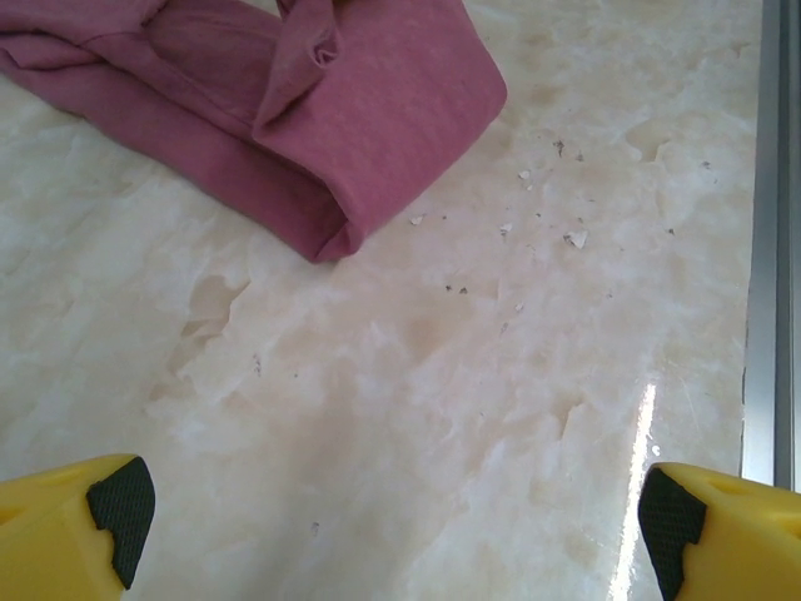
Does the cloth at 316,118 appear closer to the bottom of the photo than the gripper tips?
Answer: no
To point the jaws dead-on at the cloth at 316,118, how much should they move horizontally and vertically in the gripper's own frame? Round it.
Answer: 0.04 m left and 0.05 m up
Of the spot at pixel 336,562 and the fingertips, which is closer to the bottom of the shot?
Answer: the spot at pixel 336,562
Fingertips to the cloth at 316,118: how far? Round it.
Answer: 0.19 m
